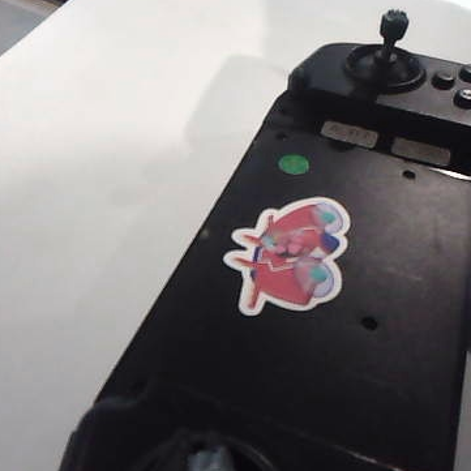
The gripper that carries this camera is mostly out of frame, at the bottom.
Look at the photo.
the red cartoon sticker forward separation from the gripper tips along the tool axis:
77 mm
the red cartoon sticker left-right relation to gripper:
Right
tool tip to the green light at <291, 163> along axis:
116 mm
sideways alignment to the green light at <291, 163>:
Right: 21 mm
